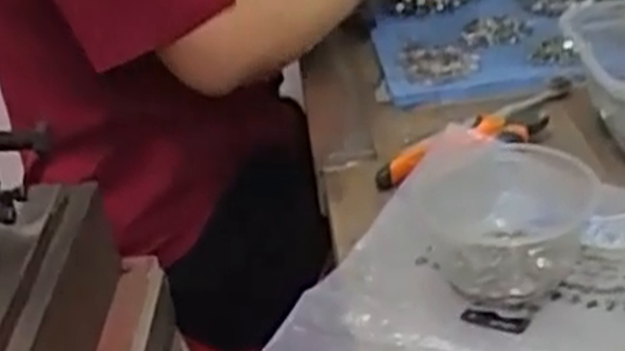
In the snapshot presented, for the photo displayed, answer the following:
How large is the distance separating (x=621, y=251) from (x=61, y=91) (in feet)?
1.884

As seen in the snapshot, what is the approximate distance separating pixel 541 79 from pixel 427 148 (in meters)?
0.187

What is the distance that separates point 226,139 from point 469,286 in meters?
0.405

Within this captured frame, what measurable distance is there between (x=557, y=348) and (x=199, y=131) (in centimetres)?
48.6

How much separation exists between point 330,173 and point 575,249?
0.226 metres

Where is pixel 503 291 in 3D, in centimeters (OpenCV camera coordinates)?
(11.6, 7.1, 58.4)

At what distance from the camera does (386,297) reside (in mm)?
608

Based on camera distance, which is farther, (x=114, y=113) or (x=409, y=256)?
(x=114, y=113)

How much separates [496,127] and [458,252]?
0.152 meters

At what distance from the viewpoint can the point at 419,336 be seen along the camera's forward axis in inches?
22.42

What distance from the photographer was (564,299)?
58.1cm

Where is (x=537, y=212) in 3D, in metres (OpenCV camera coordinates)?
(0.150, 0.025, 0.642)

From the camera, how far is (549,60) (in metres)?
0.856

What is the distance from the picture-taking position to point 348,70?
0.906 meters

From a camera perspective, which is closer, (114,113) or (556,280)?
(556,280)

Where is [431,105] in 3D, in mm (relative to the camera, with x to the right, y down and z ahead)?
(103, -60, 839)

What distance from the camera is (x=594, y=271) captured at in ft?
1.967

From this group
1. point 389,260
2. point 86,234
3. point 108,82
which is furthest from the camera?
point 108,82

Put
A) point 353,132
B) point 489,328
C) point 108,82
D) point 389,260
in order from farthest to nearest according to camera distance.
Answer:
point 108,82, point 353,132, point 389,260, point 489,328

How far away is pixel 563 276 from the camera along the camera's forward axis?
23.24 inches

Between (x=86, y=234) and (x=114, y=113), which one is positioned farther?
(x=114, y=113)

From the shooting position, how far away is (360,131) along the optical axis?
2.627 feet

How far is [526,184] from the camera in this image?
2.122 feet
